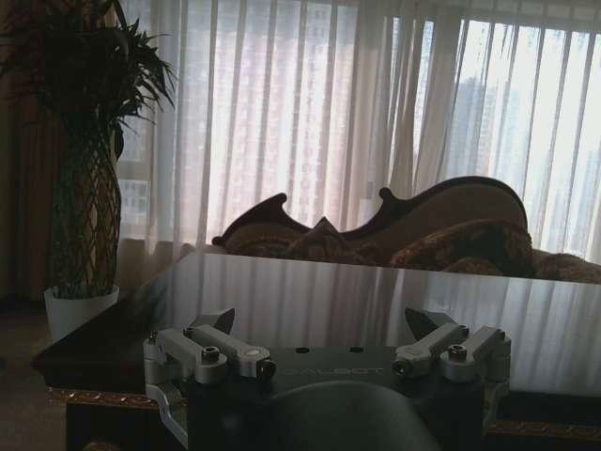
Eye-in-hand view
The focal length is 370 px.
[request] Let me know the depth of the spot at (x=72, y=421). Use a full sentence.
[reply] The scene depth at the spot at (x=72, y=421) is 0.28 m.
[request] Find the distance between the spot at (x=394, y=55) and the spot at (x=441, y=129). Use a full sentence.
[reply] Taking depth into account, the spot at (x=394, y=55) and the spot at (x=441, y=129) are 0.59 m apart.
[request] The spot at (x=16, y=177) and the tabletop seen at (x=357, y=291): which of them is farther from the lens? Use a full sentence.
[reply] Of the two, the spot at (x=16, y=177) and the tabletop seen at (x=357, y=291), the farther is the spot at (x=16, y=177).
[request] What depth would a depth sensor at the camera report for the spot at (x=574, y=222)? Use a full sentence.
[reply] Relative to the camera, the spot at (x=574, y=222) sits at a depth of 2.63 m.
